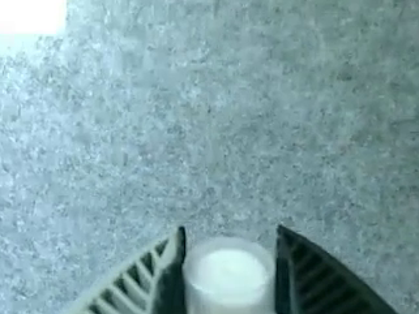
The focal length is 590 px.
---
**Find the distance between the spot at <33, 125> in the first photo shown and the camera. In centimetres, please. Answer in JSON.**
{"answer_cm": 32.9}

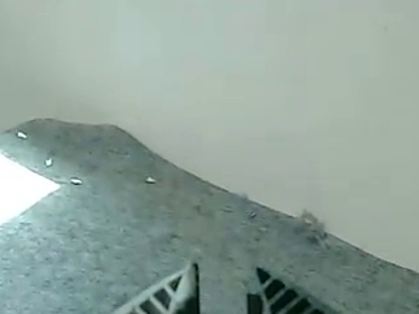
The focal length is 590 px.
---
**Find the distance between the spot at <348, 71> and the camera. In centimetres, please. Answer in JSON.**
{"answer_cm": 46.8}

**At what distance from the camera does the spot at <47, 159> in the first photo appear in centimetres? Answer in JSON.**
{"answer_cm": 32.5}

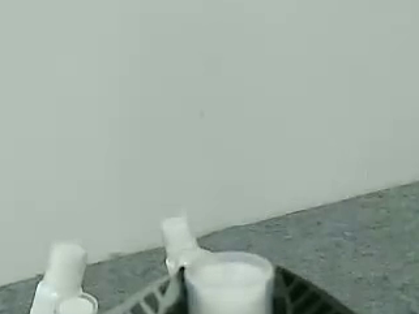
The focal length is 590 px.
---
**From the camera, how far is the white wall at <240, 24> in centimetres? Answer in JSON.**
{"answer_cm": 51.7}

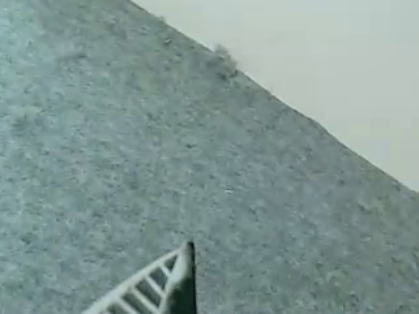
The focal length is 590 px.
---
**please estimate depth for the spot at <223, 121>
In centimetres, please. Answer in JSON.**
{"answer_cm": 42.8}

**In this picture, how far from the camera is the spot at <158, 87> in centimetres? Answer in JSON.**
{"answer_cm": 42.8}

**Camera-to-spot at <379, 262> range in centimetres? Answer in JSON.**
{"answer_cm": 37.7}

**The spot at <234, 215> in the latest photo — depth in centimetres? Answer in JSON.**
{"answer_cm": 36.2}

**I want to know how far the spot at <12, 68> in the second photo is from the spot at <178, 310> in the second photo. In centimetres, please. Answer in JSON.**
{"answer_cm": 61.5}

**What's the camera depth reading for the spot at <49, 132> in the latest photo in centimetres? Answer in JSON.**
{"answer_cm": 36.0}

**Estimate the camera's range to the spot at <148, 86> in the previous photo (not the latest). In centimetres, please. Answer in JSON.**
{"answer_cm": 50.7}

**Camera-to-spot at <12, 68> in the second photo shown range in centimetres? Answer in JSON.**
{"answer_cm": 67.9}

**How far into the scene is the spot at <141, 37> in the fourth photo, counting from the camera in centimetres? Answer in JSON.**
{"answer_cm": 46.5}

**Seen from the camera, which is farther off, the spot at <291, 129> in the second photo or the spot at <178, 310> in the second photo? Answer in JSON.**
{"answer": "spot at <291, 129> in the second photo"}

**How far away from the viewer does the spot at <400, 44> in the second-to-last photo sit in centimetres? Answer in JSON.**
{"answer_cm": 59.9}

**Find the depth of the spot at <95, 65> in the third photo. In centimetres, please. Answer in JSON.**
{"answer_cm": 48.3}

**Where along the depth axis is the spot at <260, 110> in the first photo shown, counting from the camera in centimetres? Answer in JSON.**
{"answer_cm": 29.2}

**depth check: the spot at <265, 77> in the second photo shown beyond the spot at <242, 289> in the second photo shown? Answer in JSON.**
{"answer": true}

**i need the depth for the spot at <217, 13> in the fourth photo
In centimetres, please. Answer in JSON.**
{"answer_cm": 52.8}

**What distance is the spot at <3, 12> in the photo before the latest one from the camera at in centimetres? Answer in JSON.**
{"answer_cm": 44.3}

